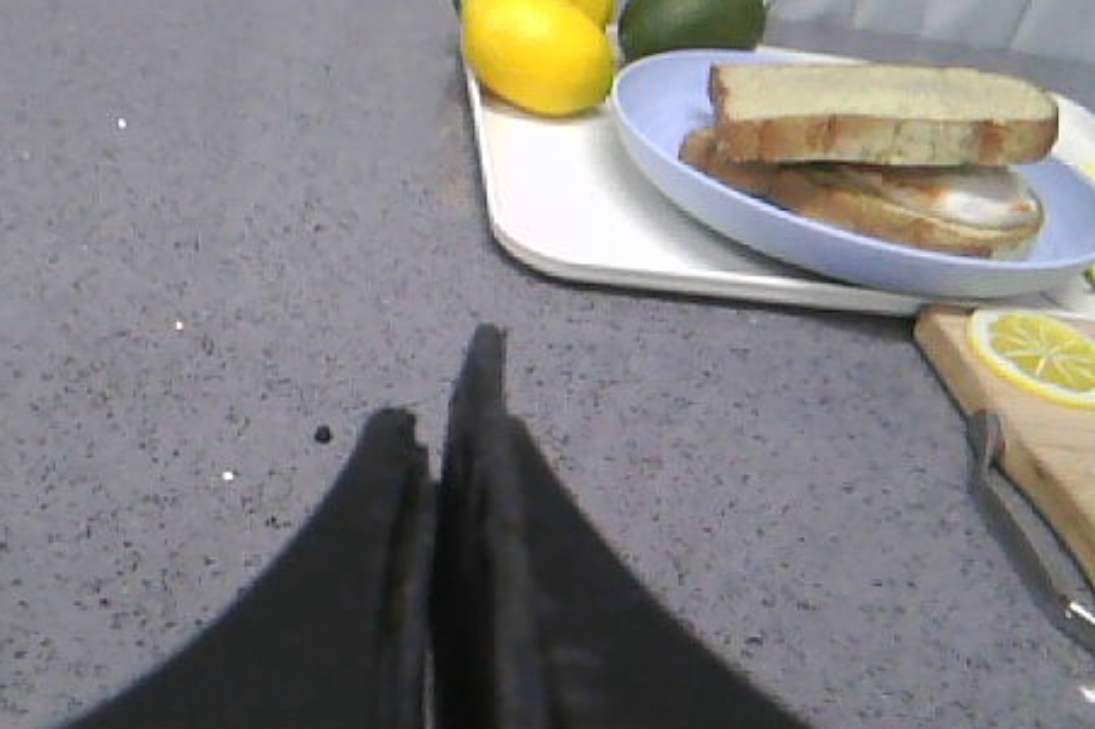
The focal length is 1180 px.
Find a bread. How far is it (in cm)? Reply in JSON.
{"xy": [861, 112], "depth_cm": 48.9}
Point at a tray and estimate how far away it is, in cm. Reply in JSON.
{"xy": [577, 214], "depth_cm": 51.6}
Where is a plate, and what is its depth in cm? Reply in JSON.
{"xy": [662, 88], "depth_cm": 60.2}
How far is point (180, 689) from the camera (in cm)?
6.9
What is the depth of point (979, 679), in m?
0.326
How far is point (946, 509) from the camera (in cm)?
38.7
